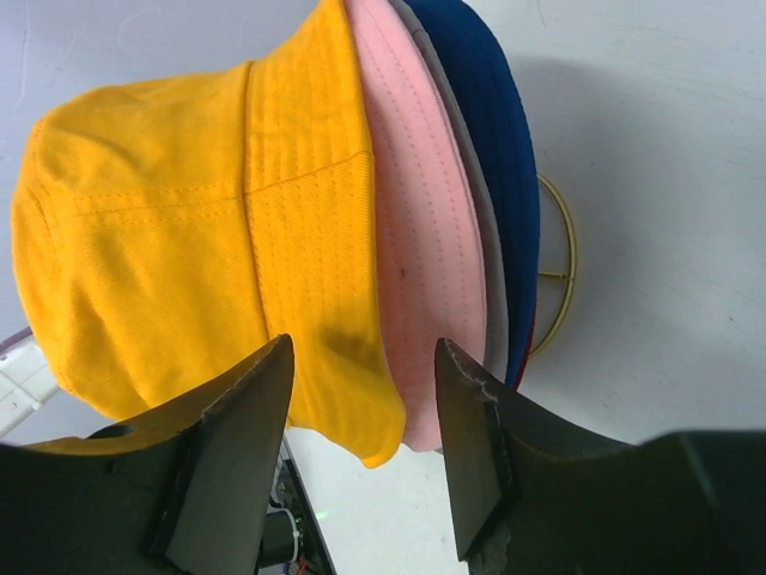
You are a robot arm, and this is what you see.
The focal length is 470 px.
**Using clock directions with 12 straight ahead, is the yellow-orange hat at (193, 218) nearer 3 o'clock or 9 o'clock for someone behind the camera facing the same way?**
9 o'clock

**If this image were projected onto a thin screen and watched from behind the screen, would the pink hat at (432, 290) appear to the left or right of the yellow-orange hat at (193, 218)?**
left

